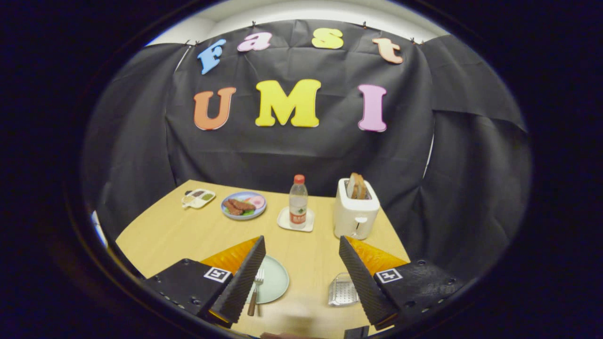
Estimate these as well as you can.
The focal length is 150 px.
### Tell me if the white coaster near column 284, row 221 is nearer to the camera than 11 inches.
No.

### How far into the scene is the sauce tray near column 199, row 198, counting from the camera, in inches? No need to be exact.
Around 25 inches.

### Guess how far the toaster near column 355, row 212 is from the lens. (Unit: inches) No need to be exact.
Around 16 inches.

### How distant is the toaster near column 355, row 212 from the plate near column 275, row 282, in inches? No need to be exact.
Around 13 inches.

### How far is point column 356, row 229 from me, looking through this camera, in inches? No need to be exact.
Around 17 inches.

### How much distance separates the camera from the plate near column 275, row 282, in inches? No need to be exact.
Around 11 inches.

